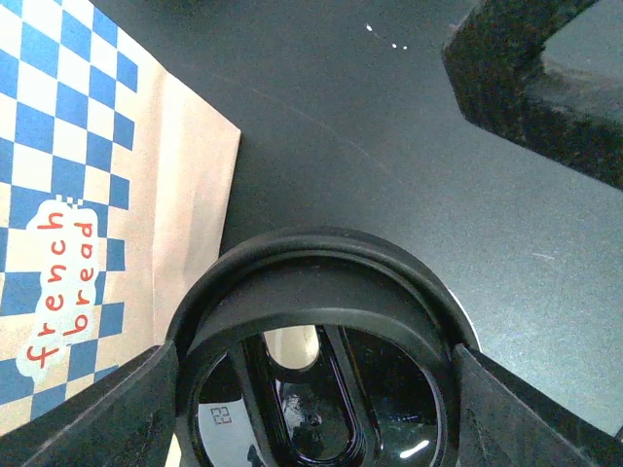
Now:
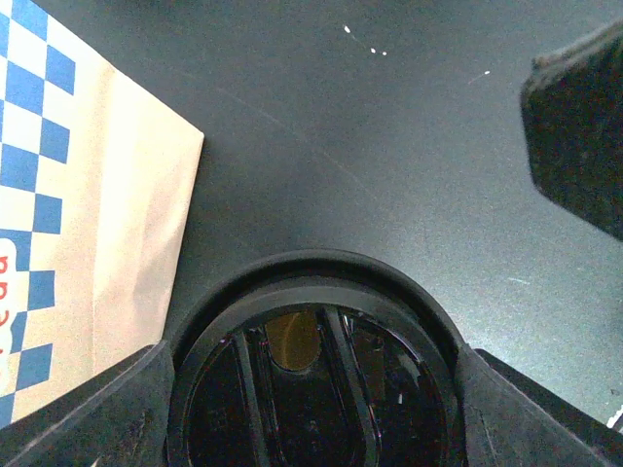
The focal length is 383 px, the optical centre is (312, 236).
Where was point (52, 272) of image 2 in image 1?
[122, 242]
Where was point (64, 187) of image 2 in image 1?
[131, 170]
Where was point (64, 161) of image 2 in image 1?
[130, 149]
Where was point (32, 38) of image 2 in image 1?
[106, 46]
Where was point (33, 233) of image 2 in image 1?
[109, 207]
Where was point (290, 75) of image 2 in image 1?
[318, 72]
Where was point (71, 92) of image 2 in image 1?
[135, 91]
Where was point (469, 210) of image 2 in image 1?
[491, 190]
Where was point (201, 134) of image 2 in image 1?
[239, 130]
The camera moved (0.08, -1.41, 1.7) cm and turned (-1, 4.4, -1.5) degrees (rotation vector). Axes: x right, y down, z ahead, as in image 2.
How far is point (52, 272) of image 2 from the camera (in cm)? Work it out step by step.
Same point in image 1: (122, 242)
Lens distortion: small
Without the rotation = (122, 242) rotated by (1, -4.4, 1.5) degrees = (84, 230)
Disparity in y = 230 - 272 = -42 px
Pixels from centre = 230 - 236 = -6 px
Depth = (focal length * move down - pixels from centre * move ahead) / disparity = (383 * (-1.41) - (-6) * 1.7) / (-42) = (-540.03 - (-10.2)) / (-42) = -529.83 / (-42) = 12.6 cm
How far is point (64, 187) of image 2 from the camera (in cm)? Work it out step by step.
Same point in image 1: (131, 170)
Lens distortion: small
Without the rotation = (131, 170) rotated by (1, -4.4, 1.5) degrees = (95, 155)
Disparity in y = 155 - 187 = -32 px
Pixels from centre = 155 - 236 = -81 px
Depth = (focal length * move down - pixels from centre * move ahead) / disparity = (383 * (-1.41) - (-81) * 1.7) / (-32) = (-540.03 - (-137.7)) / (-32) = -402.33 / (-32) = 12.6 cm
